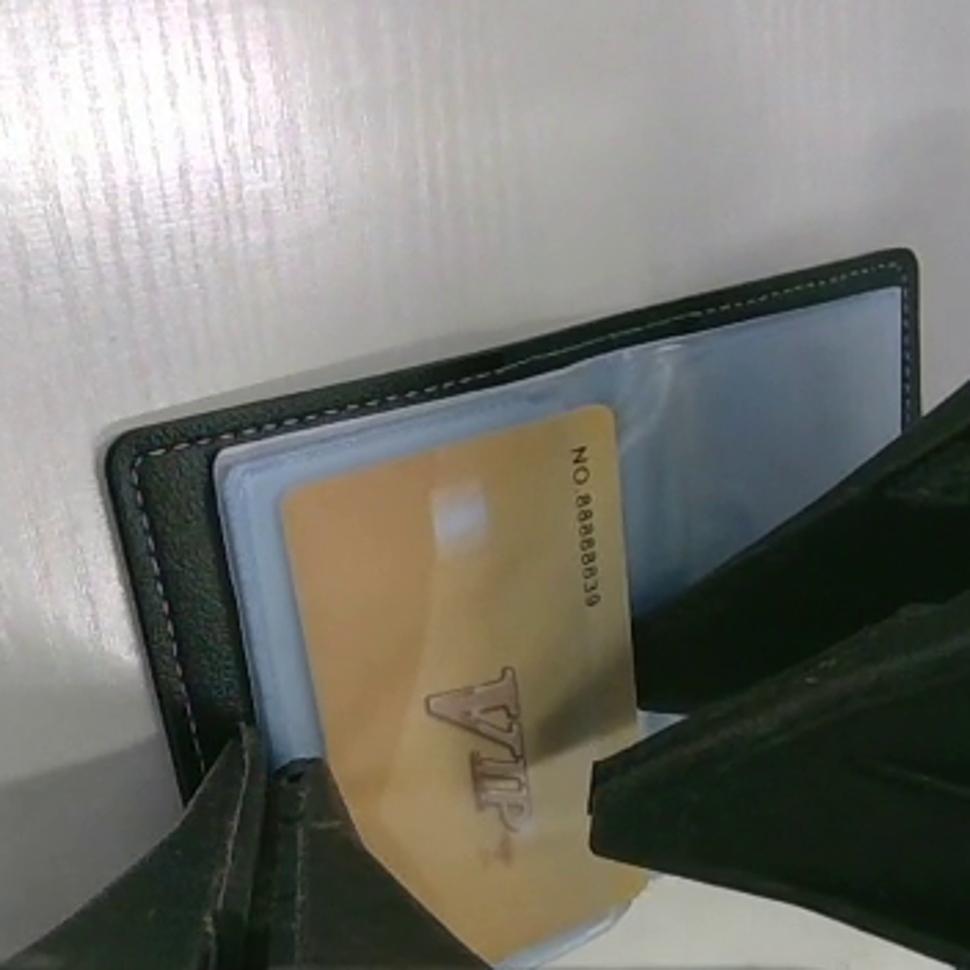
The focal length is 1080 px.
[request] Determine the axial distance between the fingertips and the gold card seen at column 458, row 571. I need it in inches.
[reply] 1.0 in
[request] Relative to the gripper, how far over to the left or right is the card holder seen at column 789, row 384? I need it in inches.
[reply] right 3.3 in
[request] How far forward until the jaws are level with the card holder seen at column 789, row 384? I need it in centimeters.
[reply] 7.3 cm
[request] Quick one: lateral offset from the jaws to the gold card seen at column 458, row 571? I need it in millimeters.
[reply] right 24 mm
